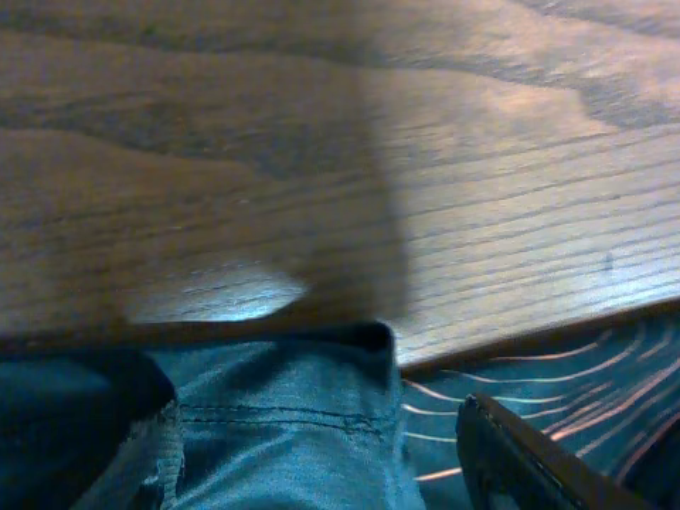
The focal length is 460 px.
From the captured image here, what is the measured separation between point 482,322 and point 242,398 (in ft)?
0.21

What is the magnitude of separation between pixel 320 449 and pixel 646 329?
105mm

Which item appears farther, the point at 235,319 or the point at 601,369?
the point at 601,369

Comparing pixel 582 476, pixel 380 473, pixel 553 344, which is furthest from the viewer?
pixel 553 344

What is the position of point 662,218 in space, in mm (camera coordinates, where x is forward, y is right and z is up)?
(133, 91, 10)

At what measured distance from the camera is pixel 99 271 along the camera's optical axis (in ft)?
0.28

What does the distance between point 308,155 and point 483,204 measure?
1.77 inches

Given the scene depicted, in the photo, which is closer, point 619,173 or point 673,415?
point 619,173

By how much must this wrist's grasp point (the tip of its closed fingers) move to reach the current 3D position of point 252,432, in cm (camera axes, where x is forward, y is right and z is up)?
(0.2, -1.4, -0.4)

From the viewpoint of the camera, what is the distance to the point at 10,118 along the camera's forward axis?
0.07 metres

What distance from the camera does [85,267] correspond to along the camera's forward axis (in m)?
0.08

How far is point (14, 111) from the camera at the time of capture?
0.07 m

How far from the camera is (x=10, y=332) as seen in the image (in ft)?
0.27

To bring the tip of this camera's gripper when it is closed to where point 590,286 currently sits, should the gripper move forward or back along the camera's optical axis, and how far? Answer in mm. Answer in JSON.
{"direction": "forward", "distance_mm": 36}

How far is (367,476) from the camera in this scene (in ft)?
0.36

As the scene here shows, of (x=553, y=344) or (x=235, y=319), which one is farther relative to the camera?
(x=553, y=344)

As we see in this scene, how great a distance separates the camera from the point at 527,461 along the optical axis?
0.228 feet

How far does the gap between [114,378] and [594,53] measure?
0.13 metres

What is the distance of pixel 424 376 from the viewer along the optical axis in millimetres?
118

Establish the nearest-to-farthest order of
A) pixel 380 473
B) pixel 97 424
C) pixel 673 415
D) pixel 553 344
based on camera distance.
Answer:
pixel 97 424 < pixel 380 473 < pixel 553 344 < pixel 673 415

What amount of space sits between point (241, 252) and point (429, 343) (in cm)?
5.4

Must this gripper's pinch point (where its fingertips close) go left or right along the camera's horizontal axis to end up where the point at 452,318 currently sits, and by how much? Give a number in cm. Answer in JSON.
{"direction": "right", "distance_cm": 3.3}

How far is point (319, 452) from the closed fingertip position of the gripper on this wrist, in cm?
1.3

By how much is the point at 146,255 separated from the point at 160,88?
0.03 m

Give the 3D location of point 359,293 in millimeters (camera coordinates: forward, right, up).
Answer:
(106, 4, -9)

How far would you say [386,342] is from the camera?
11.0 cm

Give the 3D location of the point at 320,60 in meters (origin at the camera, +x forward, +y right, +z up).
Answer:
(0.088, -0.004, 0.037)
